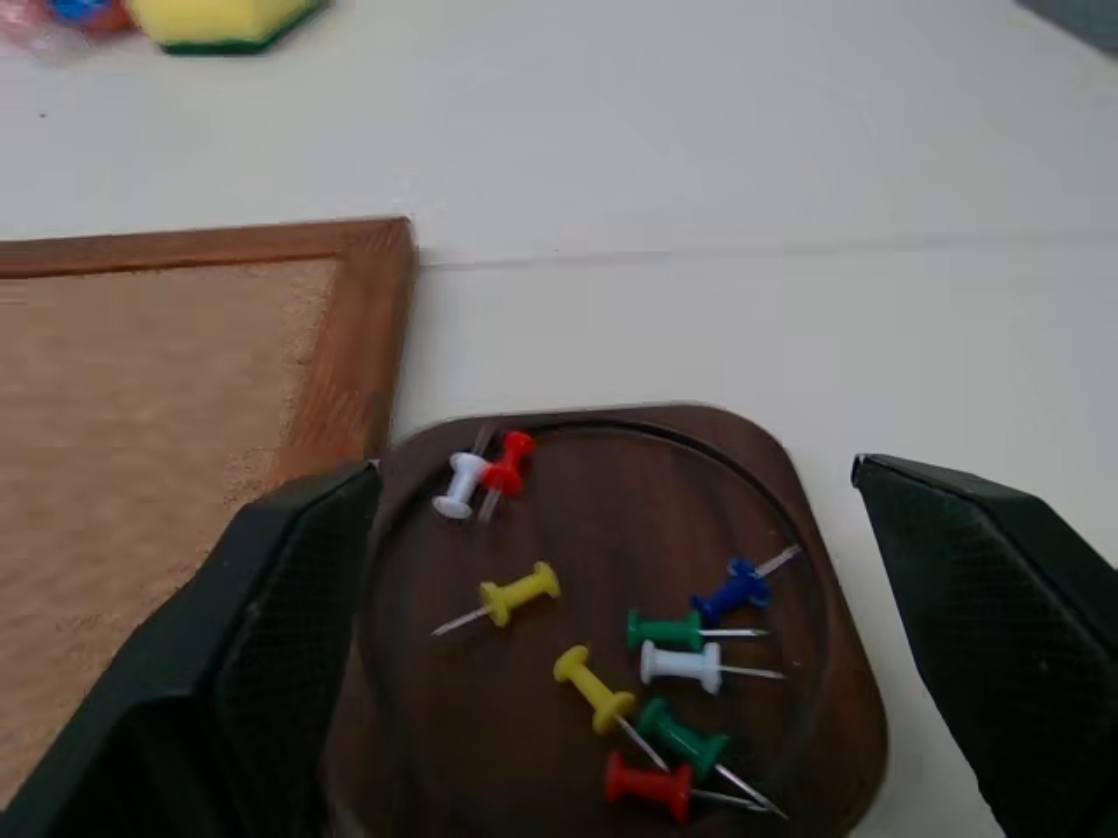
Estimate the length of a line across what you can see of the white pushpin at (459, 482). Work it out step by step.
True size ≈ 1.5 cm
Edge pixels: (448, 518), (470, 452)
Size in pixels = √((470 − 448)² + (518 − 452)²) = 70 px
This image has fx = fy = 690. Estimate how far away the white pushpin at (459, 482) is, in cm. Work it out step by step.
Depth = focal length × true size / size in pixels = 690 × 1.5 / 70 = 14.8 cm
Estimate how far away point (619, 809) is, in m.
0.108
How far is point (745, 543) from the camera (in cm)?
13.9
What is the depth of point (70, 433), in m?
0.161
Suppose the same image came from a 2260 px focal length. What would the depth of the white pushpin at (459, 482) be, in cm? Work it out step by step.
Depth = focal length × true size / size in pixels = 2260 × 1.5 / 70 = 48.4 cm
